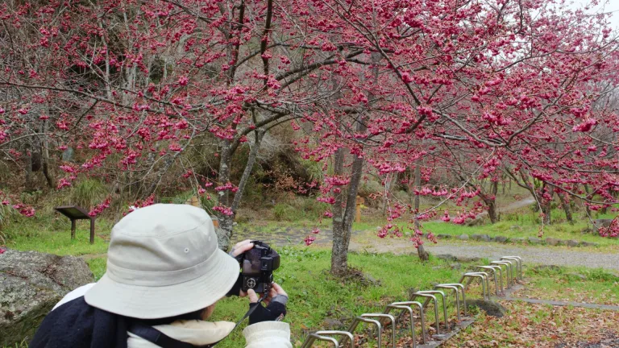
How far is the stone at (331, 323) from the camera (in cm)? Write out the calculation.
Edges: (321, 324), (343, 323)
Actual size: about 27.5 cm
Apparent size = sqrt((343 - 321)^2 + (324 - 323)^2) = 22 px
Focal length: about 470 px
Depth = focal length * actual size / apparent size = 470 * 27.5 / 22 = 587.5 cm
